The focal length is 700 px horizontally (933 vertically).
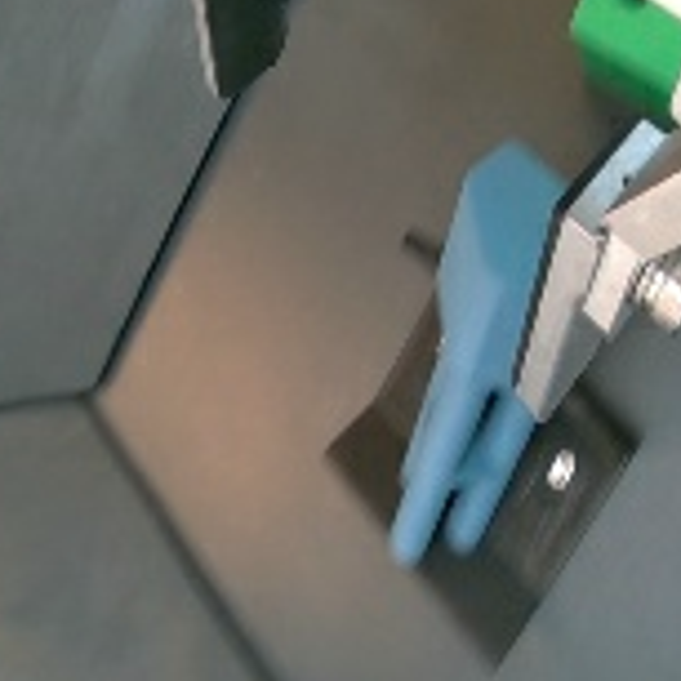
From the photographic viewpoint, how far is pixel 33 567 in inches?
17.50

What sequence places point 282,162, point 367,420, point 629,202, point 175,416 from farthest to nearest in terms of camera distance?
point 175,416, point 282,162, point 367,420, point 629,202

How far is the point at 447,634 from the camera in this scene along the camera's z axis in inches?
14.98

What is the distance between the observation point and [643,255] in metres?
0.11

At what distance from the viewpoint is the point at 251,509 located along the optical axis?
0.44m

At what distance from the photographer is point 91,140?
0.44 meters

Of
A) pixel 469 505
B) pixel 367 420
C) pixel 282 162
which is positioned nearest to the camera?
pixel 469 505

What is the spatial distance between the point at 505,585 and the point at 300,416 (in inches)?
5.64

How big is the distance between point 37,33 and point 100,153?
0.06m

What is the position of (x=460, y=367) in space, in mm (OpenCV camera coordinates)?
(45, 7, 262)

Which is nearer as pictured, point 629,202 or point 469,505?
point 629,202

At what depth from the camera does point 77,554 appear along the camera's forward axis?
1.479ft

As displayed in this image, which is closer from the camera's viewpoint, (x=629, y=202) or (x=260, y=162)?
(x=629, y=202)

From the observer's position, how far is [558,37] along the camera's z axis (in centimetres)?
36.1

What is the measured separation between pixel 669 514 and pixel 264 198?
10.54 inches

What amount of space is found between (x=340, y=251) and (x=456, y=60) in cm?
10.6

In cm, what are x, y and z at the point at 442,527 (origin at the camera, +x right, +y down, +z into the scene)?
(5.3, 7.3, 36.2)

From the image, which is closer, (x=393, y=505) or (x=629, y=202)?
(x=629, y=202)

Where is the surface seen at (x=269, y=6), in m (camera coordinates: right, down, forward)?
(-0.016, -0.056, 0.154)

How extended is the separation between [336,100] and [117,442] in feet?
0.78

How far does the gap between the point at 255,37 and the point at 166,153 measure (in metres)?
0.31

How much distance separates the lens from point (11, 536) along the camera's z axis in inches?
17.86

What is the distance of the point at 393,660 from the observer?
0.39 metres
